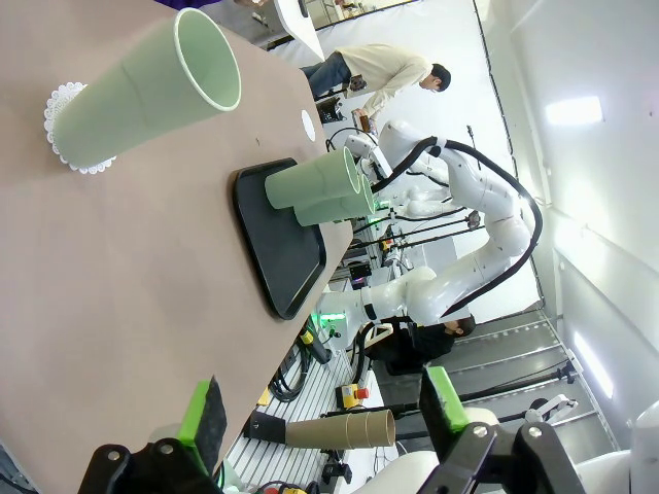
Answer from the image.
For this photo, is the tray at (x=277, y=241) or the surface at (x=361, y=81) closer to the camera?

The tray at (x=277, y=241).

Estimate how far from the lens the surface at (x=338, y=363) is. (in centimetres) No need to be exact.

Roughly 126 centimetres from the viewpoint.

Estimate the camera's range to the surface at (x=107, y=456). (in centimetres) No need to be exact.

The depth is 8 centimetres.

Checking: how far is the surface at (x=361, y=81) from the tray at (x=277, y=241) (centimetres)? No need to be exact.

They're about 217 centimetres apart.

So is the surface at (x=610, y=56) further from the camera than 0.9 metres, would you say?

Yes

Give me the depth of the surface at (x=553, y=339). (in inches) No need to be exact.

Estimated at 159 inches.

